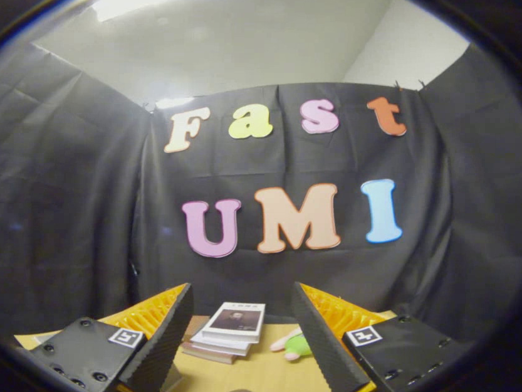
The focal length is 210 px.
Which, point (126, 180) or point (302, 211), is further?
point (126, 180)

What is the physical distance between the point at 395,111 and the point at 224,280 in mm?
1326

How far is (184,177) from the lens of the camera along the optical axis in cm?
107.7

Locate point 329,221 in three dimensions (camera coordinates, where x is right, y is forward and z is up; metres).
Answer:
(0.298, 0.853, -0.125)

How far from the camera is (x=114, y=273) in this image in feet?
2.599

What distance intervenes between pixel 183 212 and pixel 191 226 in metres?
0.106

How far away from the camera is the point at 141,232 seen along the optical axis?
0.989 metres

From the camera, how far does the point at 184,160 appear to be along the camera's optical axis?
110.1cm

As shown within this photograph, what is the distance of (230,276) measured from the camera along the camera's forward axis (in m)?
0.908

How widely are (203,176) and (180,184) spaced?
0.152 metres

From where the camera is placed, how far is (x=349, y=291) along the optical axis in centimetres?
74.7

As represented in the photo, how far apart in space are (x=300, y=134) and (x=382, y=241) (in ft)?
2.264

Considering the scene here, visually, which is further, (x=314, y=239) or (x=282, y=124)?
(x=282, y=124)

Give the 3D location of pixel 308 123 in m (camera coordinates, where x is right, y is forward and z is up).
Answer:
(0.242, 0.958, 0.416)

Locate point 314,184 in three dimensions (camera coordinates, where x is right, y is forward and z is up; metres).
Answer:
(0.242, 0.901, 0.060)

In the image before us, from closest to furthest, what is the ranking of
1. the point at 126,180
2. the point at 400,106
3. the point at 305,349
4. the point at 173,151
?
the point at 305,349
the point at 400,106
the point at 126,180
the point at 173,151

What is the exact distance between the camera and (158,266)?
957mm

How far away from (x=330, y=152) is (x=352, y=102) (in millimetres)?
370

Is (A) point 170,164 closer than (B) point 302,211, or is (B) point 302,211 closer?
(B) point 302,211

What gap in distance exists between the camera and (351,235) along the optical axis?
32.19 inches

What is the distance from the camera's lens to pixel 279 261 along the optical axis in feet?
2.865

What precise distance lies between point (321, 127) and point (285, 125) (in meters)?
0.187

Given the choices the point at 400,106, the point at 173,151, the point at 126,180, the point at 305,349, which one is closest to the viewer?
the point at 305,349
